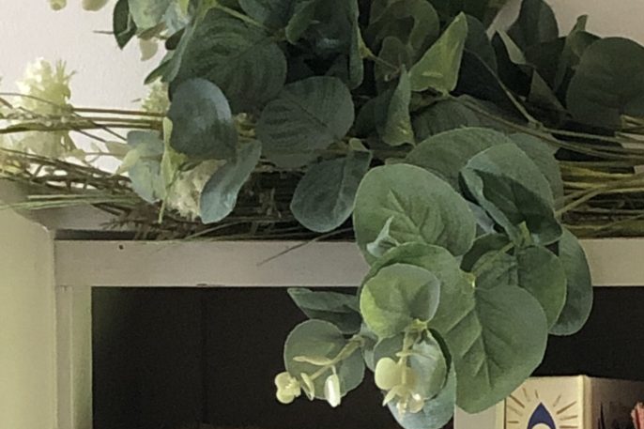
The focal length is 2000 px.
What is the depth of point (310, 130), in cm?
67.3
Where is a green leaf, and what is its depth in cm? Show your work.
Location: (496, 345)
Endpoints: (466, 409), (522, 290)
Apparent size = sqrt((522 - 466)**2 + (409 - 290)**2) = 132 px
Actual size ~ 4.2 cm
Depth = focal length * actual size / apparent size = 2000 * 4.2 / 132 = 63.6 cm
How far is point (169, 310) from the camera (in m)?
0.851
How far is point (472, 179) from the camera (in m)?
0.638
